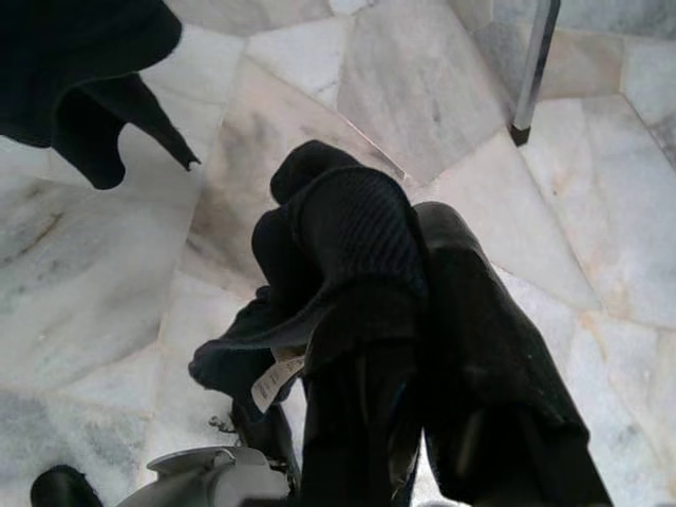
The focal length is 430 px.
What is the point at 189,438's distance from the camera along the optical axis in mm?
606

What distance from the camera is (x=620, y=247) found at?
0.709 metres

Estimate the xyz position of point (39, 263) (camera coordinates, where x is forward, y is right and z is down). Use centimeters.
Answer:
(63.6, -44.8, 2.4)

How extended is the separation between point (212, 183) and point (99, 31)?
482 mm

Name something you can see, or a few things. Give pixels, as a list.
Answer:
- dark garment (338, 231)

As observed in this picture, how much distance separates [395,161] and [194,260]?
1.166ft

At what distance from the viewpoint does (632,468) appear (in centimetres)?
65.9

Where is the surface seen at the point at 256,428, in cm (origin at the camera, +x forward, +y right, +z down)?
(58.3, -11.2, 24.8)

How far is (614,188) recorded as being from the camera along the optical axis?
2.374ft

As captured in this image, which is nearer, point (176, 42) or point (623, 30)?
point (176, 42)

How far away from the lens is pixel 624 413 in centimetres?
67.0

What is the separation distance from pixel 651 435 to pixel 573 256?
0.996 ft

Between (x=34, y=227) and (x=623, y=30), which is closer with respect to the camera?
(x=34, y=227)

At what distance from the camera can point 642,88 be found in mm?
766

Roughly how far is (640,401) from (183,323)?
72.6 cm

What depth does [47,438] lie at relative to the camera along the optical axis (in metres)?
0.594

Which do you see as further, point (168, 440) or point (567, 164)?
point (567, 164)

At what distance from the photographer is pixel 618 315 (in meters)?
0.692
